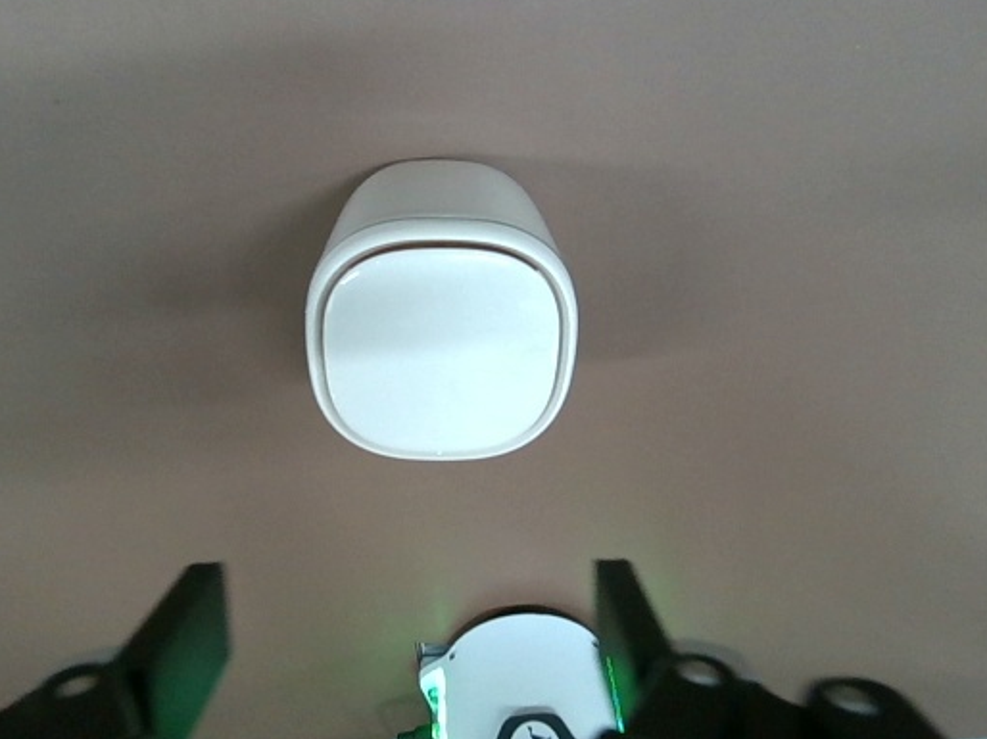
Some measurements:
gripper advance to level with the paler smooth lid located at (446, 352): 8 inches
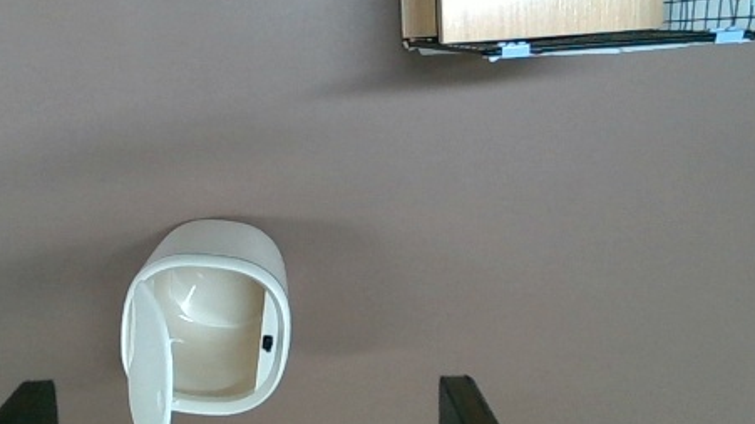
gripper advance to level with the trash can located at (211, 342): 16 inches
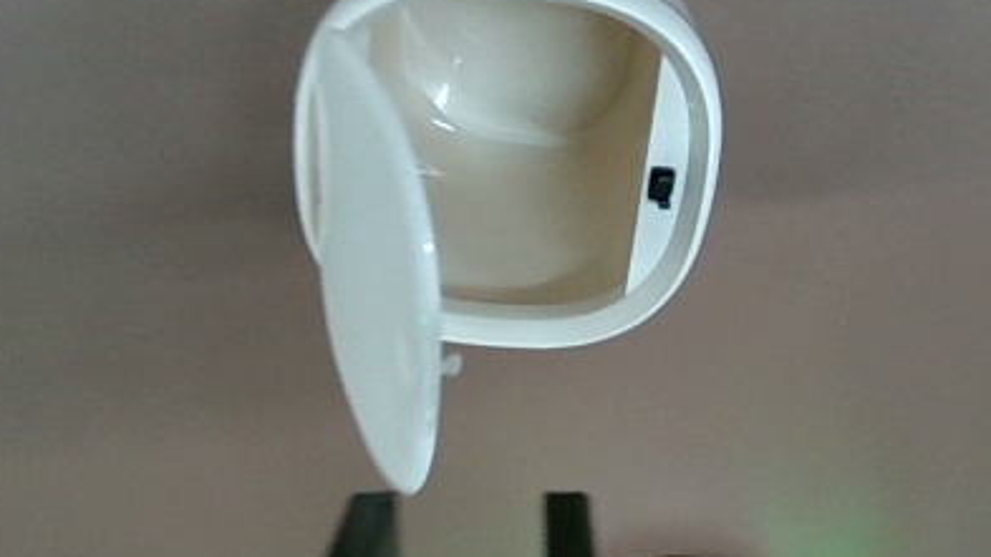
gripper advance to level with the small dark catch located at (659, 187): 6 inches
